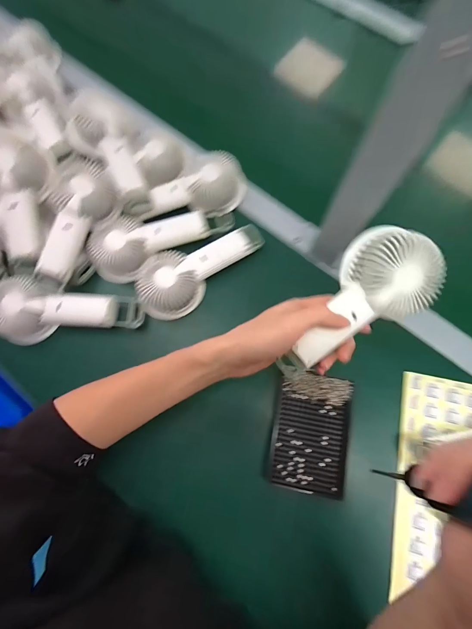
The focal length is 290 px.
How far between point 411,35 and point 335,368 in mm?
799

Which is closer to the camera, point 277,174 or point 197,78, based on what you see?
point 197,78

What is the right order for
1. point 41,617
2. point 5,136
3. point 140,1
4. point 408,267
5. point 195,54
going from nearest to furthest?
1. point 41,617
2. point 408,267
3. point 5,136
4. point 140,1
5. point 195,54

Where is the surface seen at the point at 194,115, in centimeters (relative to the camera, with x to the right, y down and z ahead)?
(-11.8, -56.6, 82.5)

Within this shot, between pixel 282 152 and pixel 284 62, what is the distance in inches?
8.60

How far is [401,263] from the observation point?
0.856 ft

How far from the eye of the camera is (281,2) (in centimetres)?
69.5

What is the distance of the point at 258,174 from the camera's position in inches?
37.94

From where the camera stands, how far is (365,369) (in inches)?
15.55

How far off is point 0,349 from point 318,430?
0.437 m

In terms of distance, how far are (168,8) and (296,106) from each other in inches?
15.25

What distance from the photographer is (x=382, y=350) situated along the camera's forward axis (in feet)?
1.287

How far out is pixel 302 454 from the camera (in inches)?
13.86

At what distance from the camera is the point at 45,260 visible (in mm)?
378

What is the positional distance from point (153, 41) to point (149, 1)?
63 mm

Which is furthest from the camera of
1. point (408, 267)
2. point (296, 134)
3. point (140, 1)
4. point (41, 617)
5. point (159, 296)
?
point (296, 134)

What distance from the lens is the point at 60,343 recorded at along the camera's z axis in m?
0.427

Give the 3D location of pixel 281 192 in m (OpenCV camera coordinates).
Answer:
(0.153, -0.415, 0.987)

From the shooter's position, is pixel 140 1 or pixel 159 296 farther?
pixel 140 1

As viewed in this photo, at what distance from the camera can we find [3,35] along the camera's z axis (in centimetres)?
54.1

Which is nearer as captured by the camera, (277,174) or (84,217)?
(84,217)

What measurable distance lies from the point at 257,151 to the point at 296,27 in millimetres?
292

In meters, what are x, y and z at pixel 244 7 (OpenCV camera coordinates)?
(0.021, -0.740, 0.697)
